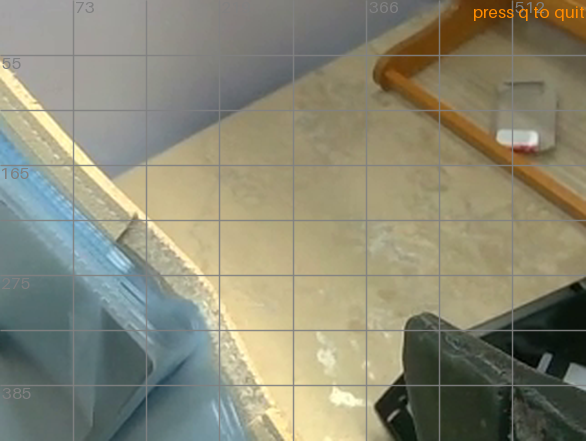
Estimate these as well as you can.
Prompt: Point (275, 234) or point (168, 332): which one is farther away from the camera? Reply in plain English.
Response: point (275, 234)

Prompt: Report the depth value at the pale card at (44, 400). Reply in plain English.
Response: Estimated at 138 millimetres.

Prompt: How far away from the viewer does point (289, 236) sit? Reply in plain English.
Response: Maybe 640 millimetres.

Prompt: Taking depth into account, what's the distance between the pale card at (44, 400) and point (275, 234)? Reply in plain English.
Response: Roughly 508 millimetres in a straight line.

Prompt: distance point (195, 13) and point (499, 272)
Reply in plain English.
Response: roughly 363 millimetres

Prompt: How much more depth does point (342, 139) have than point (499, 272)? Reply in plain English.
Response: Roughly 114 millimetres farther from the camera.

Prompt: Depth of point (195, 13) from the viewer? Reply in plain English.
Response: Maybe 686 millimetres.

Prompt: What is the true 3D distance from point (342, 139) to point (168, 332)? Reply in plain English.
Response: Straight line: 598 millimetres.

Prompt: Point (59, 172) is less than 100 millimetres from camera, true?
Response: No.

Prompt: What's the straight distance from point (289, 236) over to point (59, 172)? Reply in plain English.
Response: Looks like 518 millimetres.

